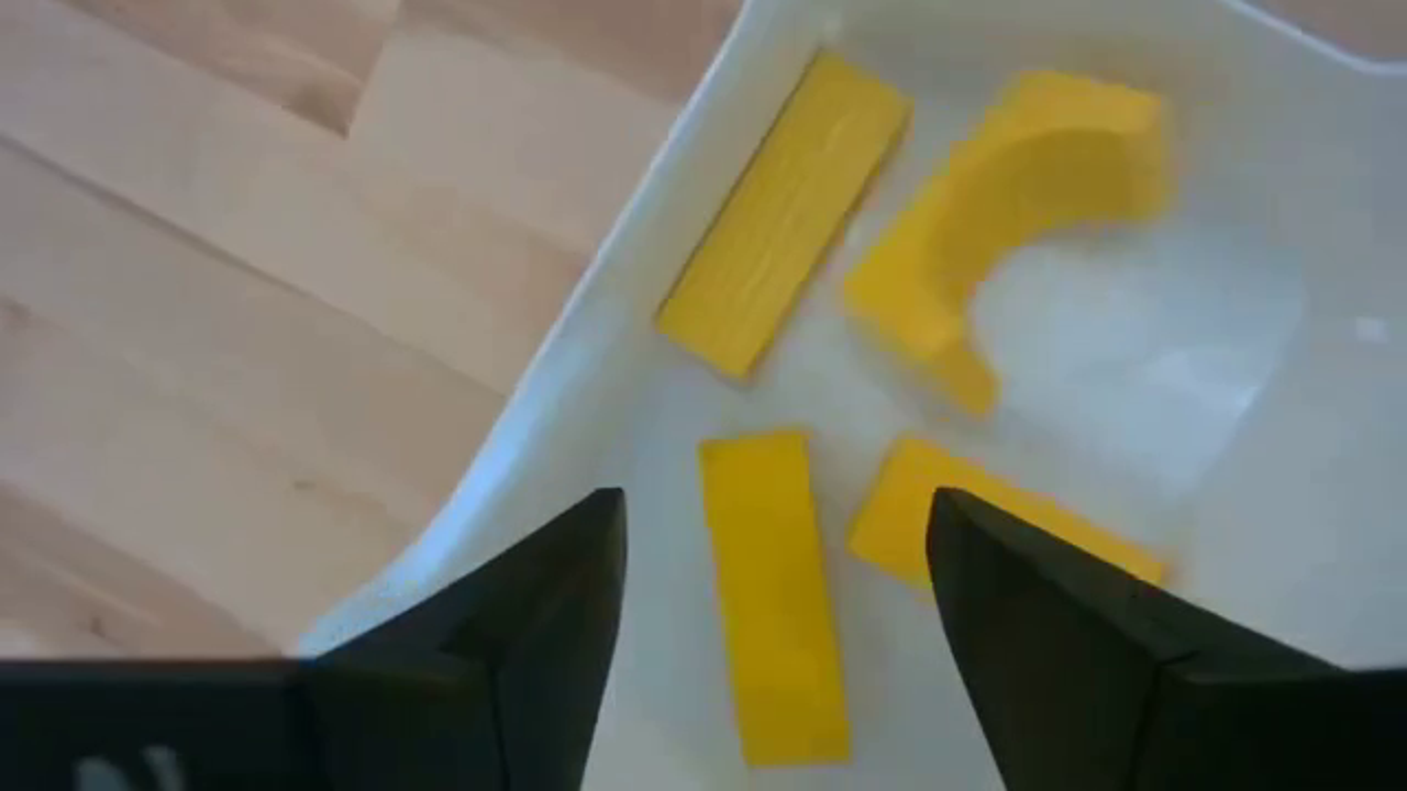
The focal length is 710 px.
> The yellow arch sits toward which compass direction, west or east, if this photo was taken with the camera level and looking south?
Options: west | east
west
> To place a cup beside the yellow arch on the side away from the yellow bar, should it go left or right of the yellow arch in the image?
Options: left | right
right
